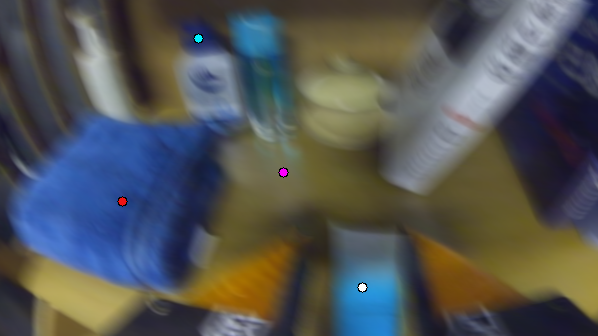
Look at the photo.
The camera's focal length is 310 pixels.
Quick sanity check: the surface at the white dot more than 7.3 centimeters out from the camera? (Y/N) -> Y
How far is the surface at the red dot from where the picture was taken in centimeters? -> 18.6 centimeters
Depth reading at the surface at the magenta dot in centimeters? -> 28.2 centimeters
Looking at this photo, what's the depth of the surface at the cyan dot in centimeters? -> 26.6 centimeters
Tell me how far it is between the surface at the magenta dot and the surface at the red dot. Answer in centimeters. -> 14.6 centimeters
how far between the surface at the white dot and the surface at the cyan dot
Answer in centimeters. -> 27.5 centimeters
